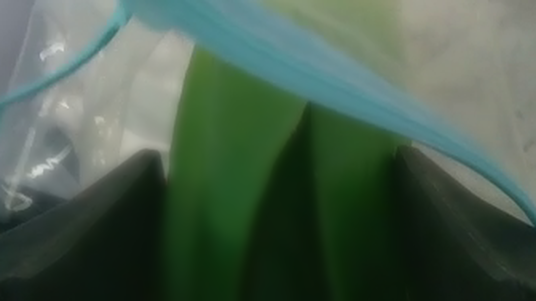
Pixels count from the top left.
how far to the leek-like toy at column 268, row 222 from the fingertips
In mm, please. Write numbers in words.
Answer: Thirty-eight millimetres.
